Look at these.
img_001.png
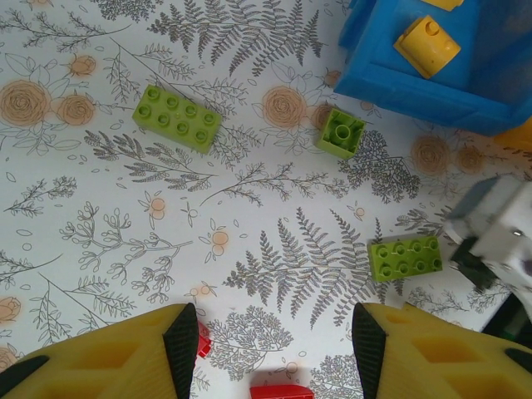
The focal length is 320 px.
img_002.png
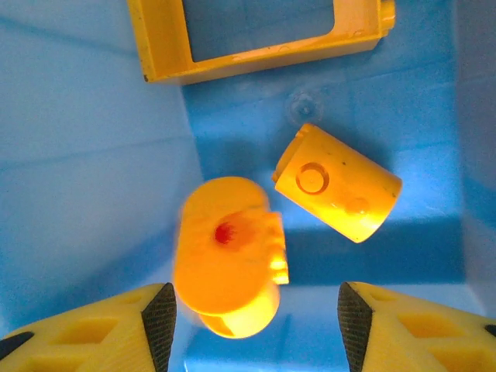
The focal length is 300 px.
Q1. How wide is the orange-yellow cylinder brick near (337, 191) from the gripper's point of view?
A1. Around 0.032 m across.

